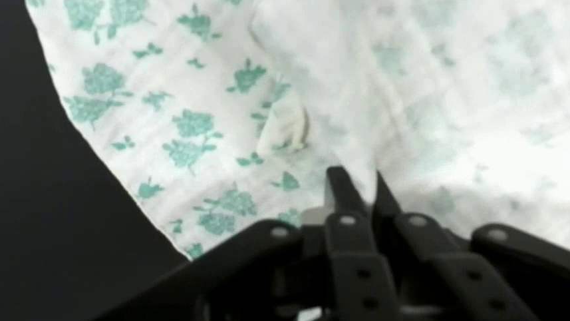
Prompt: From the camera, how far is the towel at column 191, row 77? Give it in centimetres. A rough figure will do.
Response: It's roughly 17 cm from the lens.

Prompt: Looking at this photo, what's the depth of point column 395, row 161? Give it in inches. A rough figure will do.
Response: 6 in, roughly.

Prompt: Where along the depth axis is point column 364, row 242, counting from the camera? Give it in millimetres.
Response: The camera is 119 mm from point column 364, row 242.

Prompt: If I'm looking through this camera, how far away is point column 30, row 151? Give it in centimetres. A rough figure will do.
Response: Estimated at 19 cm.

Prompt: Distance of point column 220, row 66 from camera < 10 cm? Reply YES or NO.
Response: NO

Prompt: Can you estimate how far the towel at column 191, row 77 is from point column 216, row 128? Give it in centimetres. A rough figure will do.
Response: The distance is about 2 cm.

